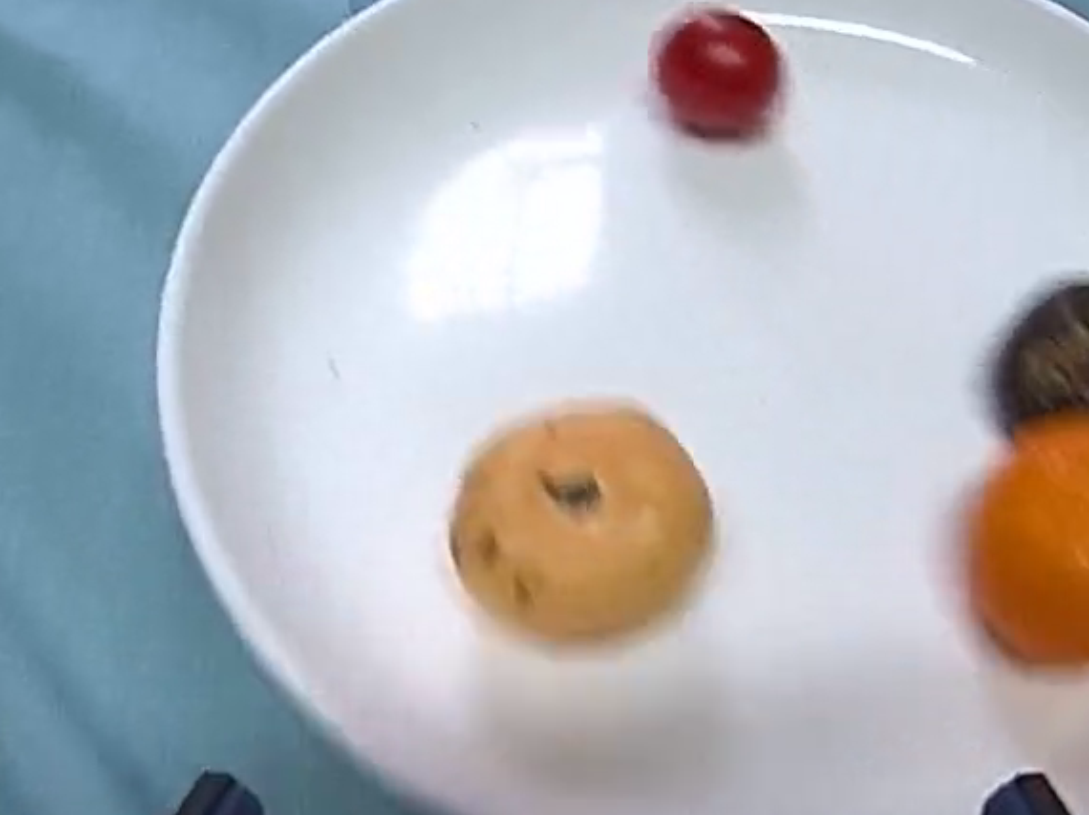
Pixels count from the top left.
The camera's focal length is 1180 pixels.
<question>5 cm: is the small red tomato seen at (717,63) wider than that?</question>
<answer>no</answer>
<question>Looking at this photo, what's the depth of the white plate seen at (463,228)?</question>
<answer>26.9 cm</answer>
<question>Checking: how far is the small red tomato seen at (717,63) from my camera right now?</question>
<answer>27.2 cm</answer>
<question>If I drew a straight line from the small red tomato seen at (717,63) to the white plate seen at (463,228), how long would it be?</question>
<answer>7.3 cm</answer>
